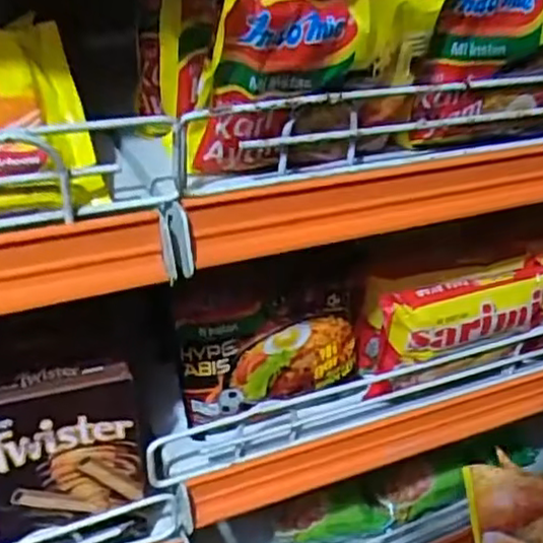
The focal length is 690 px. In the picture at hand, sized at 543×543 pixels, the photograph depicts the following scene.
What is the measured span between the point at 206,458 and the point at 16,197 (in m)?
0.227

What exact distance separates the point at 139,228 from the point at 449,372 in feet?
0.906

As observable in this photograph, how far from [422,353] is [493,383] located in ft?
0.312

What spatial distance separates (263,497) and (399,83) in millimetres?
286

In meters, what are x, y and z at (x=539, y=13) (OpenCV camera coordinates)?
(0.148, -0.142, 0.382)

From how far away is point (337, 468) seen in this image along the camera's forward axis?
496 mm

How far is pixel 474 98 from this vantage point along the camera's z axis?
1.298 feet

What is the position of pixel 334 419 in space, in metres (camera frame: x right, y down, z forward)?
(0.046, 0.108, 0.497)

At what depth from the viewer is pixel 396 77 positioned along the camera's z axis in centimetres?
37.3

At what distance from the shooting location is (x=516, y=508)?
0.427 metres

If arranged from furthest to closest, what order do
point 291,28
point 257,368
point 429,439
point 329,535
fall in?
point 329,535 > point 429,439 > point 257,368 > point 291,28

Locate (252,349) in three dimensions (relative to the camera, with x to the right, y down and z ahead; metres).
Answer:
(-0.013, 0.052, 0.461)

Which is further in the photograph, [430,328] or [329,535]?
[329,535]

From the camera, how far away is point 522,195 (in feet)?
1.439

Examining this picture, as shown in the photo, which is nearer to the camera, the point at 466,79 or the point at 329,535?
the point at 466,79

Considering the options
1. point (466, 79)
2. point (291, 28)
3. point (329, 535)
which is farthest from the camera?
point (329, 535)

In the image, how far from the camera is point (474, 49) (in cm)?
37.6

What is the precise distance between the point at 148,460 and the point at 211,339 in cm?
8.5

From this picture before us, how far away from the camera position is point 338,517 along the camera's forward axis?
613 millimetres

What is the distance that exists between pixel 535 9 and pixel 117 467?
1.188 ft

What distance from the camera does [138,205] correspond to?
35.0cm

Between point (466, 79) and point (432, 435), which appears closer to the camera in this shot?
point (466, 79)

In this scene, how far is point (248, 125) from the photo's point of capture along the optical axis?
34.7 centimetres
